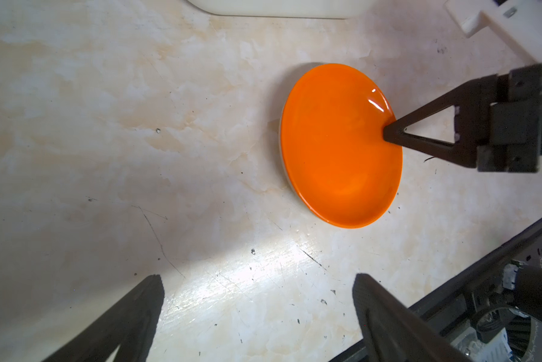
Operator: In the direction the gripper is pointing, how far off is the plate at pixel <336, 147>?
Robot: 14.4 centimeters
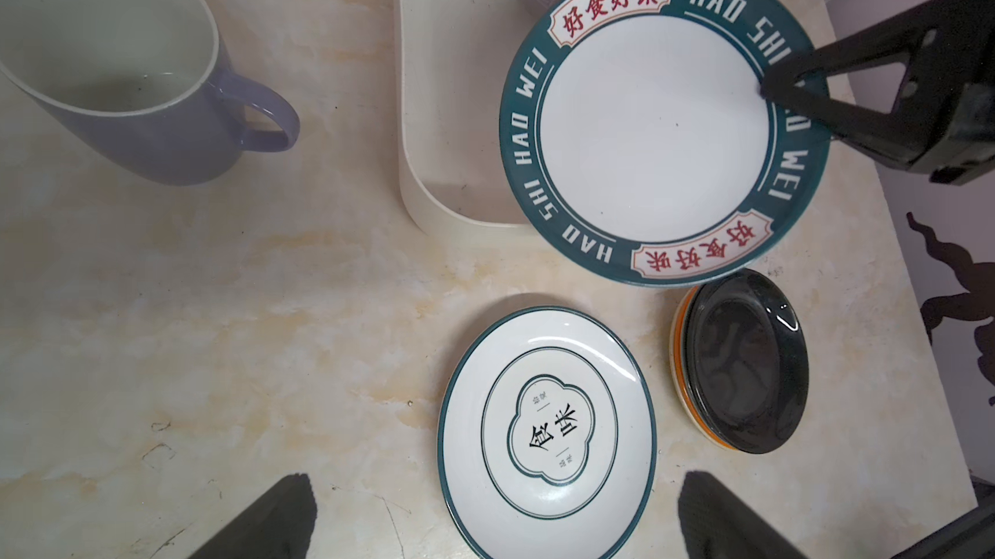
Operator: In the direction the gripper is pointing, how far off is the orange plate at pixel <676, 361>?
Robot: 21.1 centimeters
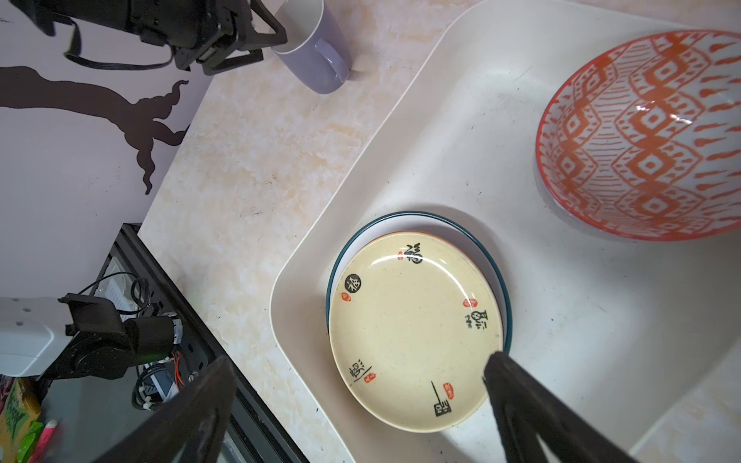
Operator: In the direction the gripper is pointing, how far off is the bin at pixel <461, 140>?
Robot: 23.4 centimeters
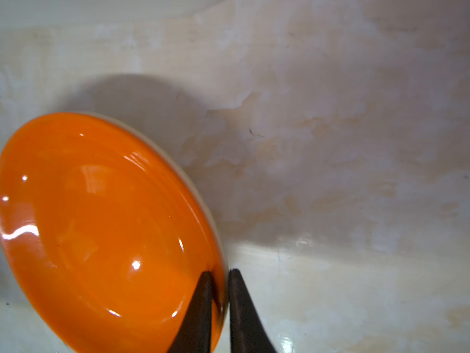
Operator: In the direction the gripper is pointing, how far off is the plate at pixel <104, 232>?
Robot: 3.0 centimeters
